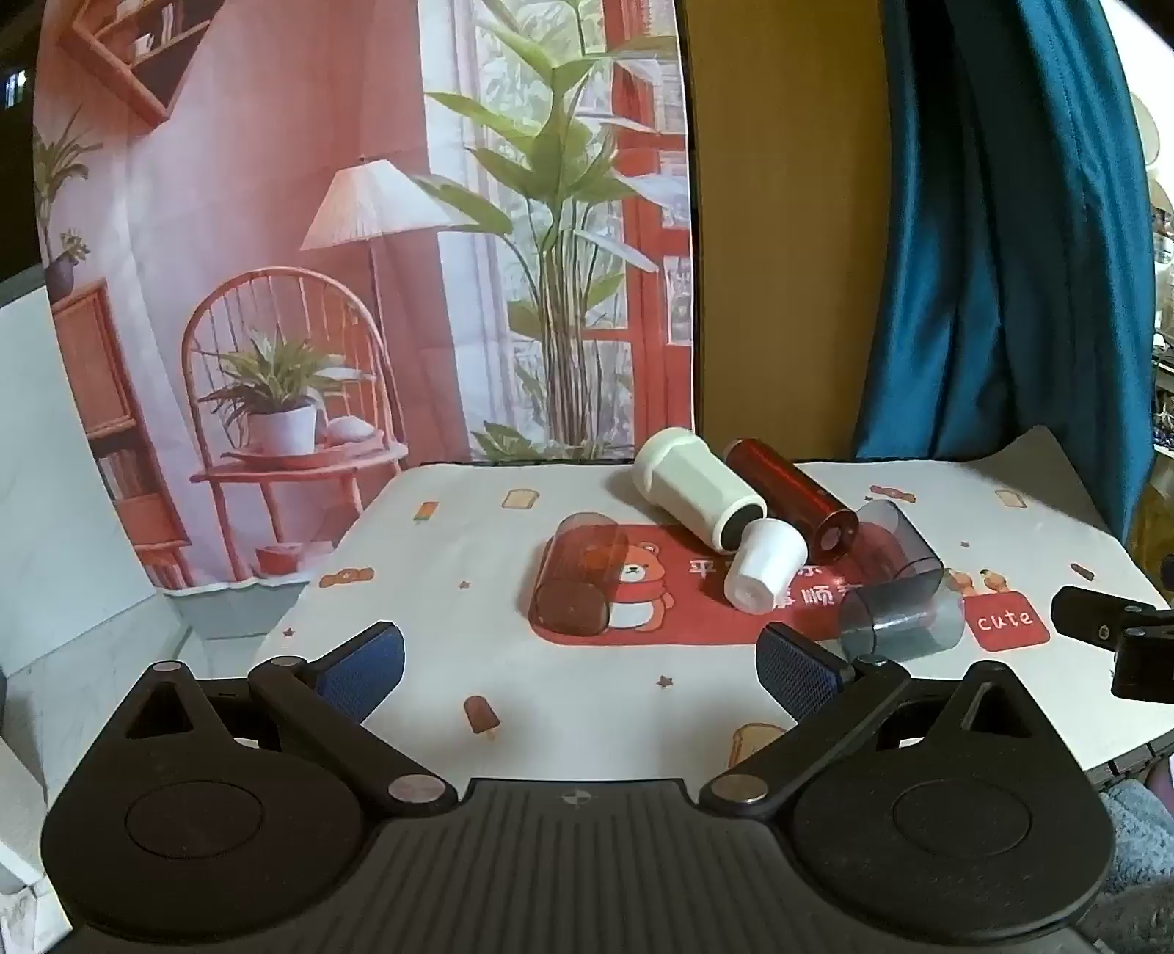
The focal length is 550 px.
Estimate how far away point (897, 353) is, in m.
0.60
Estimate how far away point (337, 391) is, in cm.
84.0
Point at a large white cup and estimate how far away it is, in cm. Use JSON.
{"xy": [679, 472], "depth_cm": 54.5}
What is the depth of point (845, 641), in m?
0.39
